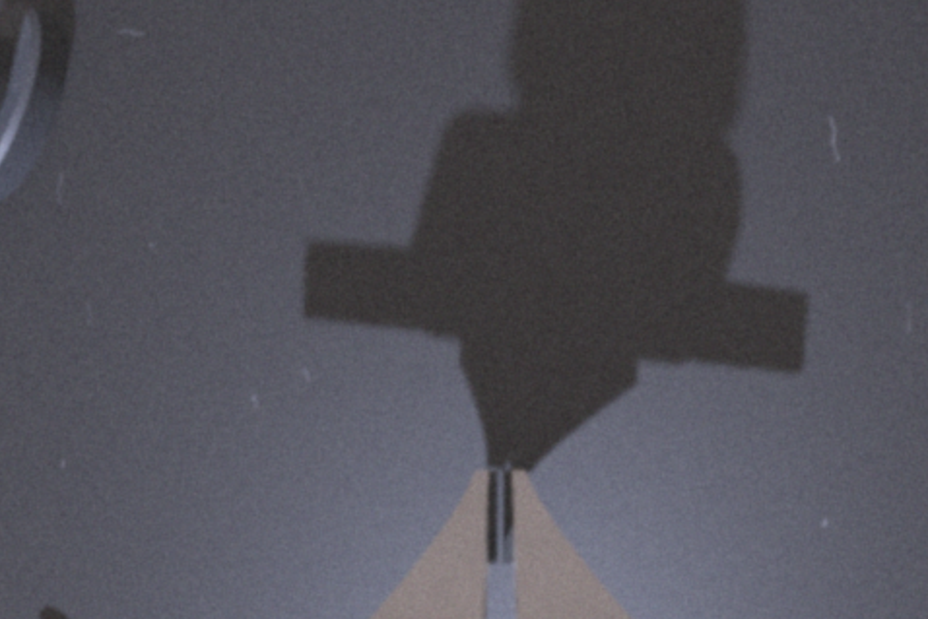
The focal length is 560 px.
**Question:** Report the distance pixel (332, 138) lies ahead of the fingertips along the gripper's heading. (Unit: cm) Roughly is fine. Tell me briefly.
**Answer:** Around 4 centimetres forward.

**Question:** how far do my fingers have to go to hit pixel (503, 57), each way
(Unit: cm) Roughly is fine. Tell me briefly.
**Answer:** Roughly 0 centimetres to the right, 11 centimetres up and 4 centimetres forward.

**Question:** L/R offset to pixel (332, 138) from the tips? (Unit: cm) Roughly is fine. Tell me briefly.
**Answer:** Probably 5 centimetres to the left.

